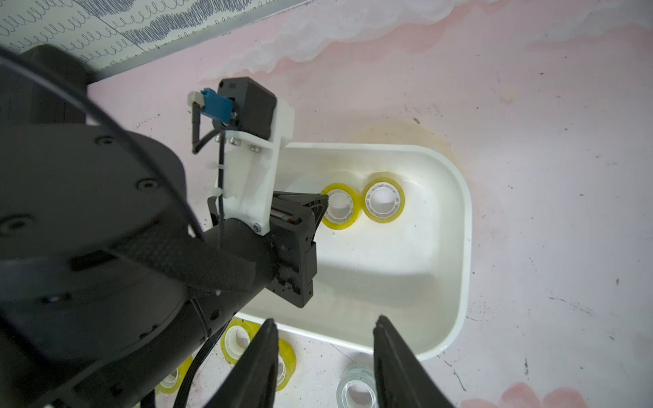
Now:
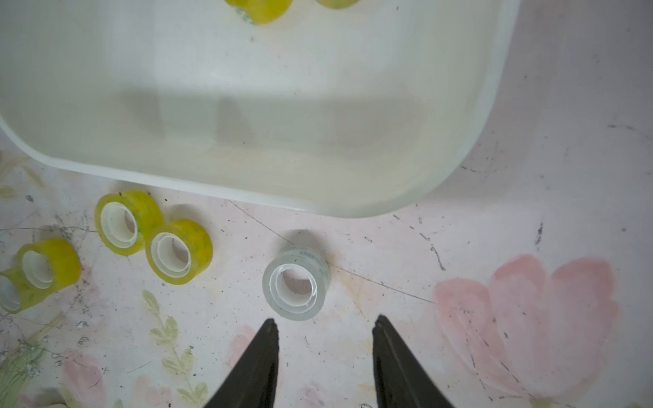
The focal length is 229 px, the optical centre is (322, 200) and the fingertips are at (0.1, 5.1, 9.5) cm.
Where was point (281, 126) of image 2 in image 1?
[348, 283]
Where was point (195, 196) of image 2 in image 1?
[287, 327]
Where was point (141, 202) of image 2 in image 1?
[254, 326]
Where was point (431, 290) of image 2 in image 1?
[458, 406]
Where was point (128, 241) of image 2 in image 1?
[240, 354]
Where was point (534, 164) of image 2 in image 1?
[510, 318]
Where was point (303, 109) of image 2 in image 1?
[362, 275]
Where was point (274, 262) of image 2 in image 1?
[345, 378]
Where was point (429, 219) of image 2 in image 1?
[449, 351]
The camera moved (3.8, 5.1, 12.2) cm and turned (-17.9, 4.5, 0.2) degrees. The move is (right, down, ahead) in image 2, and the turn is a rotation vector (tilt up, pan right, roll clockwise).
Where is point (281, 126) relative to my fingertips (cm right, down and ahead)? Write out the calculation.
Match in image 1: (348, 283)
Lens distortion: small, but non-square pixels can throw off triangulation
Depth by eye: about 16.0 cm
Right of the camera: about -2.9 cm
Down from the camera: about -4.8 cm
From the fingertips = (right, down, depth) - fingertips = (-2.9, -4.8, 16.0) - (0.1, 5.1, 9.5) = (-3.0, -9.9, 6.5) cm
Would closing now pinch that exact spot? no
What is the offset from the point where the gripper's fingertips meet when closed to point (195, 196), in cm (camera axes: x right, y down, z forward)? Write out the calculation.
Match in image 1: (287, 327)
Lens distortion: small
Corrected for the turn = (287, 327) rotated by (17.9, -4.5, -0.2) degrees = (273, 246)
Parallax in x = 273 - 195 = 78 px
Pixels from centre = 273 - 322 = -49 px
Depth = (focal length * move right - pixels from centre * move ahead) / parallax = (229 * 3.8 - (-49) * 12.2) / 78 = (870.2 - (-597.8)) / 78 = 1468 / 78 = 18.8 cm
Right of the camera = (x - centre x) * depth / focal length = (195 - 322) * 18.8 / 229 = -10.4 cm
Down from the camera = (y - centre y) * depth / focal length = (196 - 200) * 18.8 / 229 = -0.3 cm
From the fingertips = (right, down, depth) - fingertips = (-10.4, -0.3, 18.8) - (0.1, 5.1, 9.5) = (-10.5, -5.4, 9.3) cm
Would closing now pinch that exact spot? no
